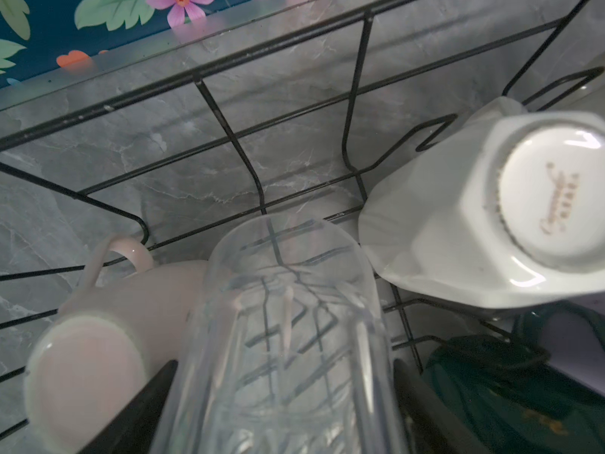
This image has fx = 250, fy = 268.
[request] Which one is deeper in the image, the spot at column 59, row 265 or the spot at column 538, row 210?
[reply] spot at column 59, row 265
[request] What depth does the camera see the pink mug near column 96, row 354 at, in centimetres?
[reply] 8.8
[request] depth check: the spot at column 465, row 174 vs the spot at column 473, row 397, which is farther
[reply] spot at column 473, row 397
[request] Depth of the spot at column 160, row 365 from the viewer, in centimetres?
[reply] 10.0
[request] What is the depth value of the spot at column 50, row 420, in centimetres?
[reply] 8.6
[request] Depth estimate for the spot at column 548, row 114, please. [centimetres]
[reply] 8.3
[request] Distance, the pink mug near column 96, row 354 to the spot at column 50, row 420, in centimetres?
[reply] 2.7
